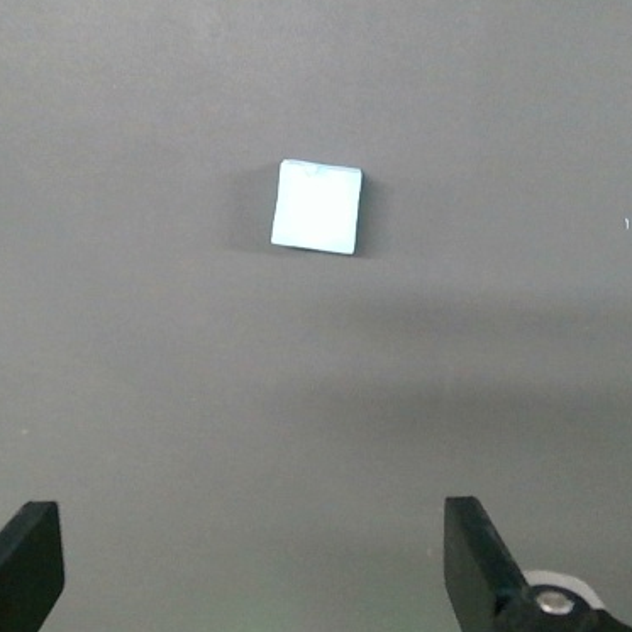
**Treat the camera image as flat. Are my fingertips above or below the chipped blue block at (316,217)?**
below

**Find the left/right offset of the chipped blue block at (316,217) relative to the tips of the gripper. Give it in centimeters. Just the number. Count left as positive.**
-2.5

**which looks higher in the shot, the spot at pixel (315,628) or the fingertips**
the fingertips

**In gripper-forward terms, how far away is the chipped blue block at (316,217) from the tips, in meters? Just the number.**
0.357

